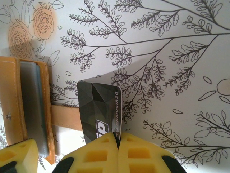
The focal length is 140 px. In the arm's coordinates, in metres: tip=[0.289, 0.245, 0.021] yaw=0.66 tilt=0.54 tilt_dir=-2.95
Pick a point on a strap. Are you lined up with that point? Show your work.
Strap: at (66, 117)
Going straight down, the gripper lands at: (125, 131)
Error right in the image ~ -0.057 m
Error up in the image ~ 0.001 m
Image right, in the arm's axes = (cos(yaw), sin(yaw)) = (cos(0.66), sin(0.66)) = (0.790, 0.613)
Image up, in the arm's axes = (-sin(yaw), cos(yaw)) = (-0.613, 0.790)
Move = error right * image right + error up * image up = -0.057 * (0.790, 0.613) + 0.001 * (-0.613, 0.790) = (-0.046, -0.034) m
New position = tip + move = (0.289, 0.245) + (-0.046, -0.034) = (0.243, 0.211) m
Length of the move = sqrt((-0.046)**2 + (-0.034)**2) = 0.057 m
Lined up (within 0.02 m)? 0.057 >= 0.02, so no
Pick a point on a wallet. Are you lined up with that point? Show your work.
Wallet: at (12, 104)
Going straight down, the gripper lands at: (125, 131)
Error right in the image ~ -0.091 m
Error up in the image ~ 0.017 m
Image right, in the arm's axes = (cos(yaw), sin(yaw)) = (cos(0.66), sin(0.66)) = (0.790, 0.613)
Image up, in the arm's axes = (-sin(yaw), cos(yaw)) = (-0.613, 0.790)
Move = error right * image right + error up * image up = -0.091 * (0.790, 0.613) + 0.017 * (-0.613, 0.790) = (-0.082, -0.042) m
New position = tip + move = (0.289, 0.245) + (-0.082, -0.042) = (0.207, 0.203) m
Length of the move = sqrt((-0.082)**2 + (-0.042)**2) = 0.092 m
Lined up (within 0.02 m)? 0.092 >= 0.02, so no
